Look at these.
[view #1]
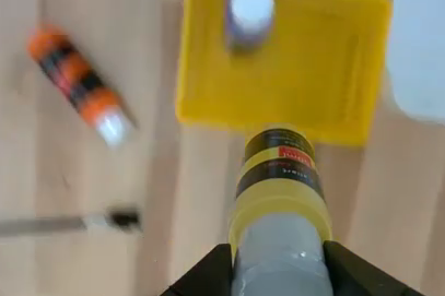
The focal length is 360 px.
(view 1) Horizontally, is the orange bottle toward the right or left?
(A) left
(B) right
A
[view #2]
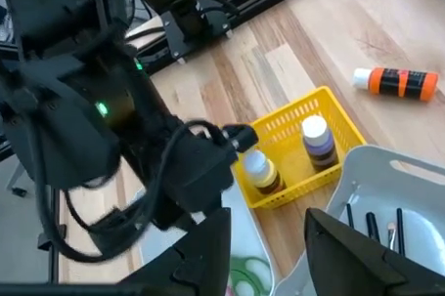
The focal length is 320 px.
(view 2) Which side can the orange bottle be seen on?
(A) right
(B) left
A
